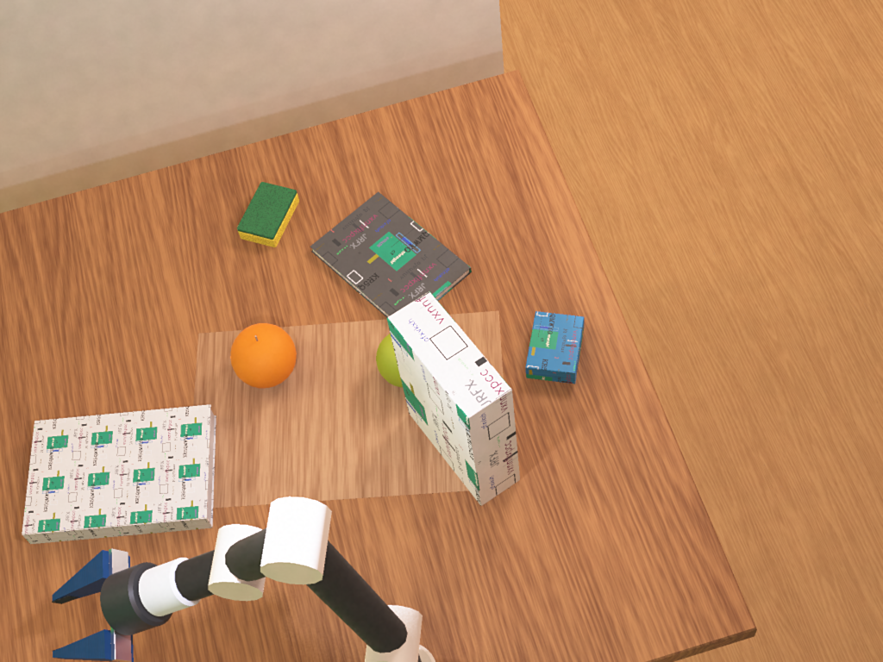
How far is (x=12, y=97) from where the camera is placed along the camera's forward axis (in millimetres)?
1926

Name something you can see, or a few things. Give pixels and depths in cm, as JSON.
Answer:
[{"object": "book", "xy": [121, 475], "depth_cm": 165.8}, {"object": "box", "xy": [554, 347], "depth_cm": 170.1}]

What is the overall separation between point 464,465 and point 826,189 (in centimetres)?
155.9

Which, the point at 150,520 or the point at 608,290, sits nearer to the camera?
the point at 150,520

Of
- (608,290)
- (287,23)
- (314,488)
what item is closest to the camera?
(314,488)

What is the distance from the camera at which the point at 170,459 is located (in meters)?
1.66

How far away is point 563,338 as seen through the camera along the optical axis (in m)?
1.71

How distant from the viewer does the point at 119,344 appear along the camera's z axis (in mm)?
1795

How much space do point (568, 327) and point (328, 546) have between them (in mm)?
614

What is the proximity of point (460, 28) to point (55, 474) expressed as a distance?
0.91 m

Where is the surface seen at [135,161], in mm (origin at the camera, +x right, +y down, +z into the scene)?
(-481, -266, 2106)

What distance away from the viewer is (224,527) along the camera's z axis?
1.34m

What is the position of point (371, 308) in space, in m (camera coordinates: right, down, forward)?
(-0.094, -0.031, 1.789)

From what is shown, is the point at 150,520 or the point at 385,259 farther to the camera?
the point at 385,259

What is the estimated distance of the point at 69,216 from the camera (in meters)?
1.91

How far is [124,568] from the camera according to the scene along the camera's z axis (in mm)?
1441

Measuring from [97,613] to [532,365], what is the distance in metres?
0.61

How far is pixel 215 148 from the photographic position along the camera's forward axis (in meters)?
2.13
